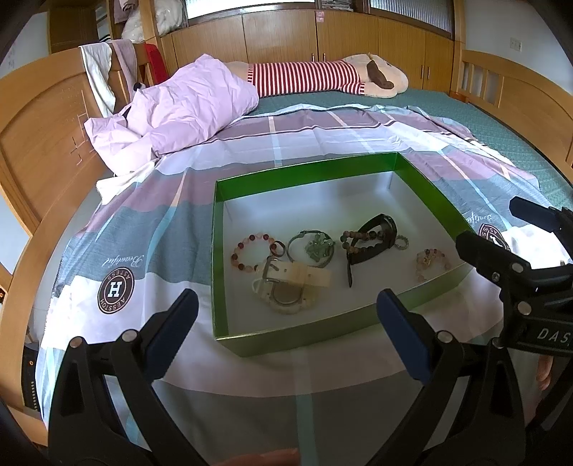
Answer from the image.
Q1. What's the camera's distance to the point at 244,370? Measure in cm. Just the number.
A1. 17.5

Q2. What's the camera's distance to the point at 389,171? Measure in cm. Just the number.
A2. 31.2

Q3. What's the camera's distance to the point at 425,305? Measure in cm. Just the number.
A3. 19.8

Q4. What's the camera's distance to the point at 436,194? Measure in cm. Just the number.
A4. 23.0

